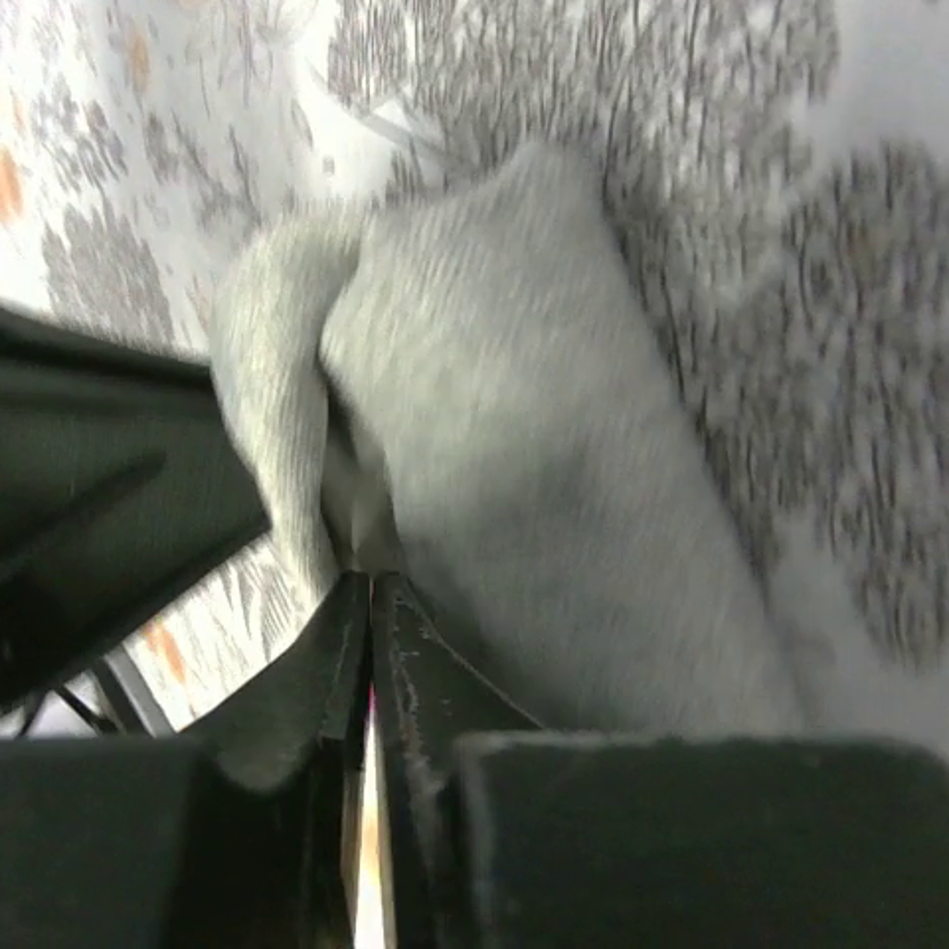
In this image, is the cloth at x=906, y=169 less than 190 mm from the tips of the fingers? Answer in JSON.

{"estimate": true}

